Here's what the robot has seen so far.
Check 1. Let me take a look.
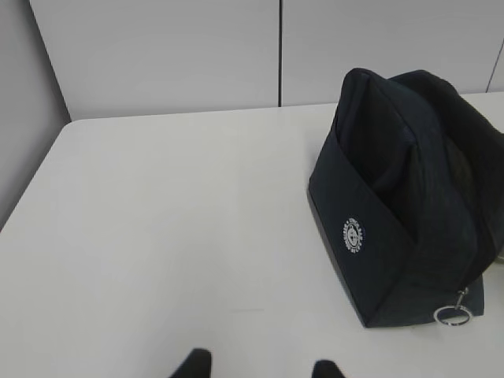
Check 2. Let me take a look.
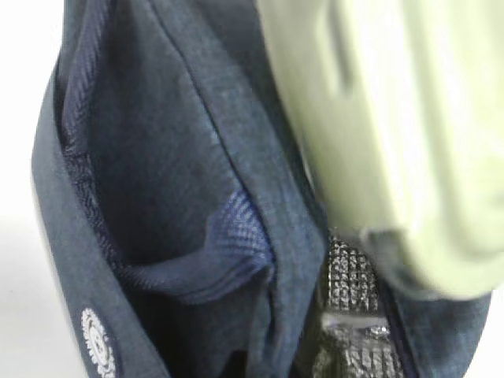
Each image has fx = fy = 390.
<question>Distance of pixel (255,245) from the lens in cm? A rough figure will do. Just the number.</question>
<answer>10</answer>
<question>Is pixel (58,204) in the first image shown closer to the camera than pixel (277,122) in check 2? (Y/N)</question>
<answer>N</answer>
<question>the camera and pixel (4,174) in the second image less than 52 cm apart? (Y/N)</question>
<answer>Y</answer>
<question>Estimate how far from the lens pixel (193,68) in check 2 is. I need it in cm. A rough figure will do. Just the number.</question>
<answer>11</answer>
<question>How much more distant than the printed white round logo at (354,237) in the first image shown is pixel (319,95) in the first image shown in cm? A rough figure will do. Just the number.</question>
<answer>33</answer>
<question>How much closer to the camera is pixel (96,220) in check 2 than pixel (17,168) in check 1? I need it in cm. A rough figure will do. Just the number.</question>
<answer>40</answer>
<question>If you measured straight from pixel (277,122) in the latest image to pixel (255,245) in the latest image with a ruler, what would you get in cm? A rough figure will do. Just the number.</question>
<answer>4</answer>
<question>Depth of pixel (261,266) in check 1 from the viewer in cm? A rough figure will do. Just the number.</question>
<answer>43</answer>
